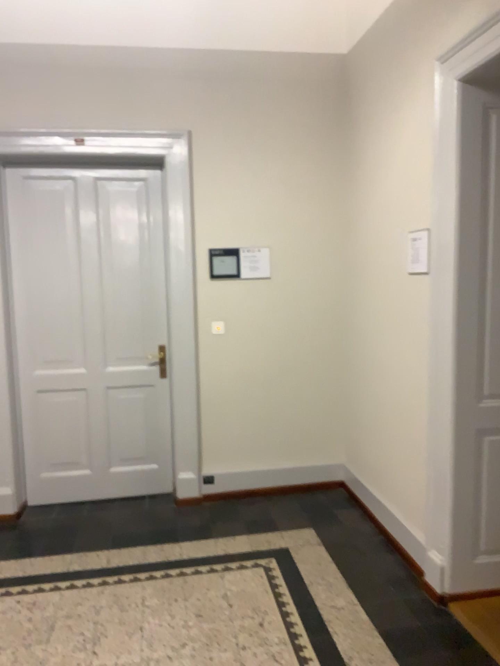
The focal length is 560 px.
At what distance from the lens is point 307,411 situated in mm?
3965

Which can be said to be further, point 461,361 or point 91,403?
point 91,403

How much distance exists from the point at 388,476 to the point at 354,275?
1324 millimetres

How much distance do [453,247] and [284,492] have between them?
2191 mm

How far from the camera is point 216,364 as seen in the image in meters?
3.84

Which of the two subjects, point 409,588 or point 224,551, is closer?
point 409,588

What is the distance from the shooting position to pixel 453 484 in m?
2.57

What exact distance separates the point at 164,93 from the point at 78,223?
1024 mm

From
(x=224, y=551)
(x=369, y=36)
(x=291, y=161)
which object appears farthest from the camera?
(x=291, y=161)

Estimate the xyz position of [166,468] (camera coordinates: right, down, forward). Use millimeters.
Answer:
(-585, 1015, 3980)

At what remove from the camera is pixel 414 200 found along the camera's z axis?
2.84 m

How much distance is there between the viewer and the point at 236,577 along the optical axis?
2850mm

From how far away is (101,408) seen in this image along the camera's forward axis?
3904mm

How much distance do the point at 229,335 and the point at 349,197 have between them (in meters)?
1.26

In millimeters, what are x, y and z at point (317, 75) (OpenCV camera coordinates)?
(462, -1683, 3760)

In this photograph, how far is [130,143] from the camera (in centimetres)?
358

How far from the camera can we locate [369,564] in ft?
9.68

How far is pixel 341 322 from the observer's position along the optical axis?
13.0 feet

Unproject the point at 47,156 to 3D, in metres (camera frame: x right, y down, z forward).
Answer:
(-1.30, -1.09, 3.60)

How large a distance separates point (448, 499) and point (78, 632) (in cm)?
175

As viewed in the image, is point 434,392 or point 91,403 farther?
point 91,403

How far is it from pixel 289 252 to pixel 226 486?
1673mm

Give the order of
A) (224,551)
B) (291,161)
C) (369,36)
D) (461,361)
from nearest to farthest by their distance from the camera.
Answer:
(461,361), (224,551), (369,36), (291,161)
